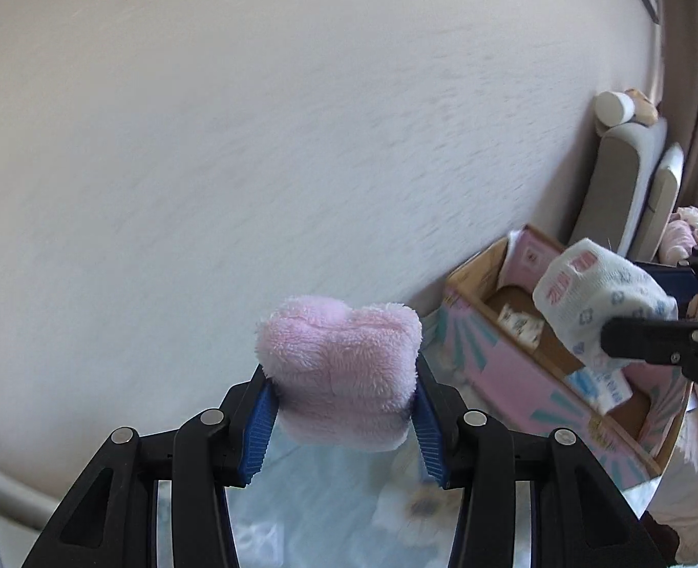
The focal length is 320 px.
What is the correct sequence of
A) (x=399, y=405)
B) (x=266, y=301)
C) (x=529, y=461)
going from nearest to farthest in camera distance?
(x=529, y=461), (x=399, y=405), (x=266, y=301)

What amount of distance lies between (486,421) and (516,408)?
28.7 centimetres

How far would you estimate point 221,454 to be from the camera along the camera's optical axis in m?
0.063

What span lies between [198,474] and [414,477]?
0.302 metres

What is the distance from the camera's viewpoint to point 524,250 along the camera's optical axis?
379mm

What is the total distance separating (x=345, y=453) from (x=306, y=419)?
0.816ft

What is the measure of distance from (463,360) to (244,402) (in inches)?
12.46

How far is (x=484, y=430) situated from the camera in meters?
0.068

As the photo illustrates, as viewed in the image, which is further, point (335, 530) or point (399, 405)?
point (335, 530)

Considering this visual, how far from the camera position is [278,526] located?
0.252 meters

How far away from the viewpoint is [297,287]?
23.2cm

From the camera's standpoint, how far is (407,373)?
94 mm

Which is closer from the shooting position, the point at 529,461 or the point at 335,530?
the point at 529,461

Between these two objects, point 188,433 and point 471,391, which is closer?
point 188,433

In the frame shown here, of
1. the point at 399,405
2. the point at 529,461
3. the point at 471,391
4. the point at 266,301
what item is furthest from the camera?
the point at 471,391

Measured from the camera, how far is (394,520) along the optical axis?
0.252 m

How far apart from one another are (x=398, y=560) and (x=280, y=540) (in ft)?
0.405

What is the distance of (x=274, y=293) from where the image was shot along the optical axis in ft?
0.731

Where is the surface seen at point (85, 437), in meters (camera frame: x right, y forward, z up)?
(-0.237, 0.182, -0.134)

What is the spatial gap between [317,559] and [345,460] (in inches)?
4.69

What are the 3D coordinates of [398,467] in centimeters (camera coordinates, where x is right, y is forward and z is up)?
(5.5, 29.4, -19.6)

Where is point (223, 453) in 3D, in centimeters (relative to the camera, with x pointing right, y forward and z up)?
(-3.0, 6.4, -4.1)

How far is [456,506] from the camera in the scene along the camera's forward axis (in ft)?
0.834
